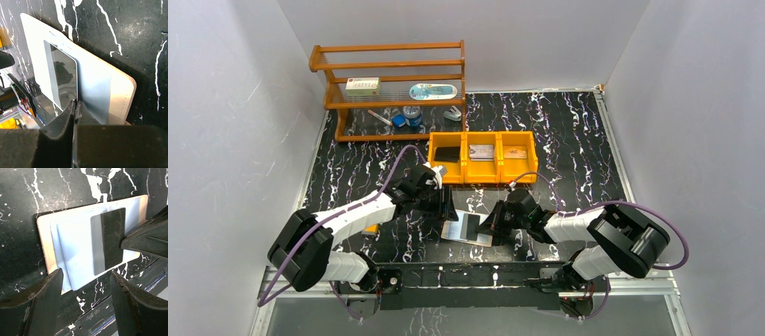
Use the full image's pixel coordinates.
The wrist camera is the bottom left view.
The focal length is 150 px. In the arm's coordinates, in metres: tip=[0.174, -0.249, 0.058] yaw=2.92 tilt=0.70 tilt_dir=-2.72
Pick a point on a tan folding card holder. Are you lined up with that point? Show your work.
Tan folding card holder: pixel (44, 243)
Where the gripper would land if it went straight down: (68, 257)
Gap right in the picture ≈ -0.024 m
Gap up in the picture ≈ 0.021 m
Picture right, in the arm's axes = (cos(yaw), sin(yaw)) = (cos(2.92), sin(2.92)) = (-0.976, 0.220)
Picture up, in the arm's axes = (-sin(yaw), cos(yaw)) = (-0.220, -0.976)
Move = gap right × picture right + gap up × picture up = -0.024 × (-0.976, 0.220) + 0.021 × (-0.220, -0.976) = (0.019, -0.026) m
Goal = tip + move = (0.174, -0.249) + (0.019, -0.026) = (0.193, -0.275) m
Length of the move = √(0.019² + (-0.026)²) = 0.032 m
Lined up (within 0.02 m)? 0.032 ≥ 0.02, so no
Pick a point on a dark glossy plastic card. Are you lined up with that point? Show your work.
Dark glossy plastic card: pixel (113, 236)
Where the gripper would land if it went straight down: (68, 257)
Gap right in the picture ≈ 0.066 m
Gap up in the picture ≈ 0.012 m
Picture right, in the arm's axes = (cos(yaw), sin(yaw)) = (cos(2.92), sin(2.92)) = (-0.976, 0.220)
Picture up, in the arm's axes = (-sin(yaw), cos(yaw)) = (-0.220, -0.976)
Move = gap right × picture right + gap up × picture up = 0.066 × (-0.976, 0.220) + 0.012 × (-0.220, -0.976) = (-0.067, 0.003) m
Goal = tip + move = (0.174, -0.249) + (-0.067, 0.003) = (0.107, -0.246) m
Length of the move = √((-0.067)² + 0.003²) = 0.067 m
Lined up (within 0.02 m)? 0.067 ≥ 0.02, so no
